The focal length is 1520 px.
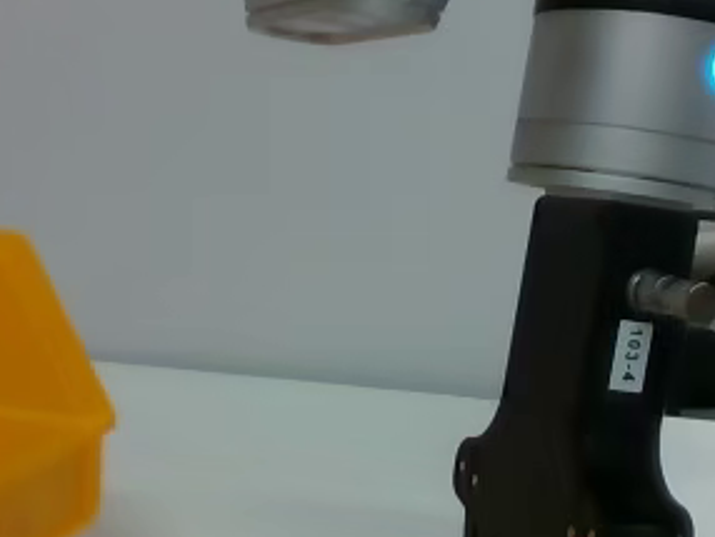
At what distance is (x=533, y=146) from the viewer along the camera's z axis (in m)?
0.344

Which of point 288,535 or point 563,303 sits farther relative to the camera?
point 288,535

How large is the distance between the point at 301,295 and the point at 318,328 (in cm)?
2.0

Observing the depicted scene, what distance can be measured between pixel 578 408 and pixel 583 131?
0.062m

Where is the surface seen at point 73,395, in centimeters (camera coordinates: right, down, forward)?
(-9.3, 4.2, 49.4)

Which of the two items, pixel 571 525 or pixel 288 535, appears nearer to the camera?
pixel 571 525

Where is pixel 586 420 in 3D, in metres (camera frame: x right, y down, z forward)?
(0.052, 0.035, 0.347)

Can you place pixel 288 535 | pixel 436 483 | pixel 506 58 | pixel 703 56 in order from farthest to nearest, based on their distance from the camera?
pixel 506 58 → pixel 436 483 → pixel 288 535 → pixel 703 56

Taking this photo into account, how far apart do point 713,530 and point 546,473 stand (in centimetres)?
26.9

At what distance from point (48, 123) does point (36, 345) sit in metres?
0.363

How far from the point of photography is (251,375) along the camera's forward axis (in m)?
0.818

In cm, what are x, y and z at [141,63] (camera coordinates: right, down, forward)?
(-11.6, -10.9, 82.2)

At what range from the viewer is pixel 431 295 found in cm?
80.7

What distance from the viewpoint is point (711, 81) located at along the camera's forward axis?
1.094 feet

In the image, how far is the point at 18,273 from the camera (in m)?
0.493

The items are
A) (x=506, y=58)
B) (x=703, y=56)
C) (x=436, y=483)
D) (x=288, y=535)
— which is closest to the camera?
(x=703, y=56)

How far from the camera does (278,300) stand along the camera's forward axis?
0.824m

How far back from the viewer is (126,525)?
1.872 ft

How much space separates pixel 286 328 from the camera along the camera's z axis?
826 mm

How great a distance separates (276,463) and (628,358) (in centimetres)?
33.6

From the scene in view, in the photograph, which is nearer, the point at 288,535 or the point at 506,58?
the point at 288,535

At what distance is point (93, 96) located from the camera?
32.68 inches
